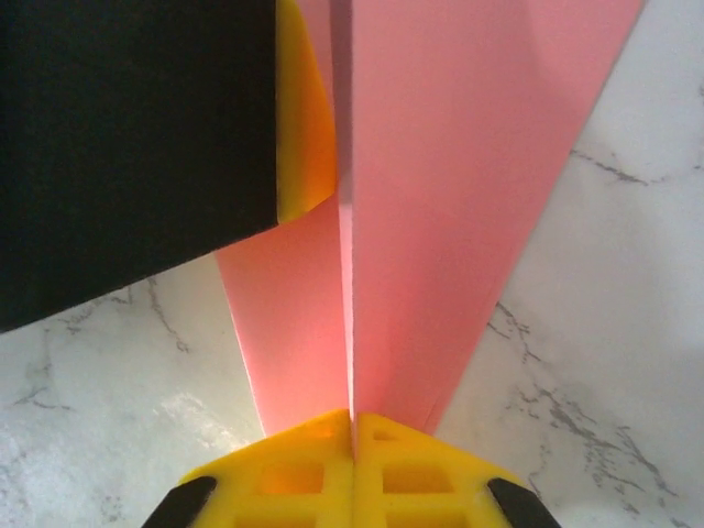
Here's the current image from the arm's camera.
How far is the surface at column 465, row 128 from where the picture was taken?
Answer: 9.5 cm
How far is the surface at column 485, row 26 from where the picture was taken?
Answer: 9.6 cm
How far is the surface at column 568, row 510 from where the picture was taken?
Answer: 8.6 cm
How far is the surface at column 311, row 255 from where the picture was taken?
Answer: 10.3 cm
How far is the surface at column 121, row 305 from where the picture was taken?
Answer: 11.3 cm
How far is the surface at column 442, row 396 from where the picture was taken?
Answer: 9.3 cm
